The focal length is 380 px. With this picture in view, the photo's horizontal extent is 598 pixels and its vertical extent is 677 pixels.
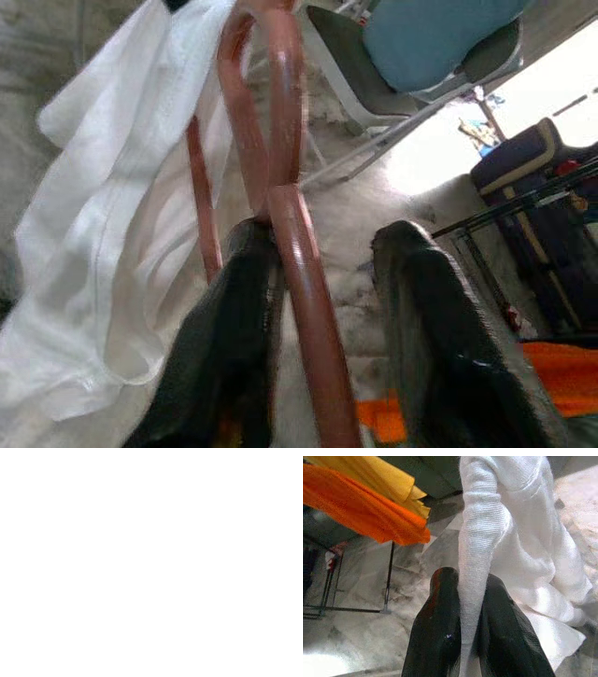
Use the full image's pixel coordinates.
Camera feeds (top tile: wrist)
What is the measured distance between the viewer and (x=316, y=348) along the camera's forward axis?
75 mm

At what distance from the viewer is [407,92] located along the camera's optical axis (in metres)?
1.047

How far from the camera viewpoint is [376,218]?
4.601 feet

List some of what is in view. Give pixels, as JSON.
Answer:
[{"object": "pink hanger", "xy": [281, 168]}]

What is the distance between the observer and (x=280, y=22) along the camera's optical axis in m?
0.082

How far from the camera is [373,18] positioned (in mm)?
1022

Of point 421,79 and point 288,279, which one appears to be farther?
point 421,79

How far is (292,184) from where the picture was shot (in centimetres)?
8.6

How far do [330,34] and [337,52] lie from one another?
0.061 meters

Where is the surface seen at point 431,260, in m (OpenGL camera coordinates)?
(0.026, -0.008, -0.074)

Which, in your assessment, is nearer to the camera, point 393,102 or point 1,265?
point 1,265

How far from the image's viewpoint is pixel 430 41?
0.961m

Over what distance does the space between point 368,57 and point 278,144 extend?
3.478 feet

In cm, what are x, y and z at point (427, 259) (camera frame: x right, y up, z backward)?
(2.5, -0.8, -7.4)

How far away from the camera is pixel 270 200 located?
85 millimetres

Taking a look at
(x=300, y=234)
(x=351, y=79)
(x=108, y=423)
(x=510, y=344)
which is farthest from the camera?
(x=351, y=79)

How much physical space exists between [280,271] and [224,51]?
0.075 m

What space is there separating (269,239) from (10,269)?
0.821 m
